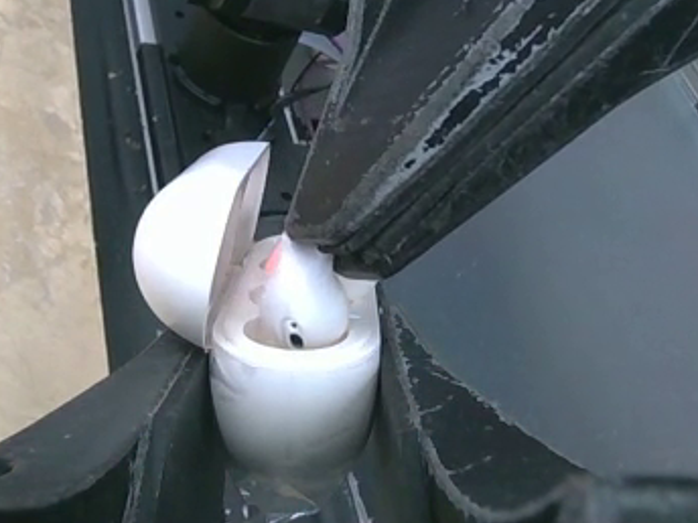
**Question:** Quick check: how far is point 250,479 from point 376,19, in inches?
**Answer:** 2.6in

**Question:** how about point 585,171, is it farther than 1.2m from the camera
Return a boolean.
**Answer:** false

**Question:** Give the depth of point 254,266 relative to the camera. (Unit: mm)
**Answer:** 117mm

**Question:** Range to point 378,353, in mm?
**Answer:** 112mm

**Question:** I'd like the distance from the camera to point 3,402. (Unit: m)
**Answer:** 0.336m

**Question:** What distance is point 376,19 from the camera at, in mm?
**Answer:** 108mm

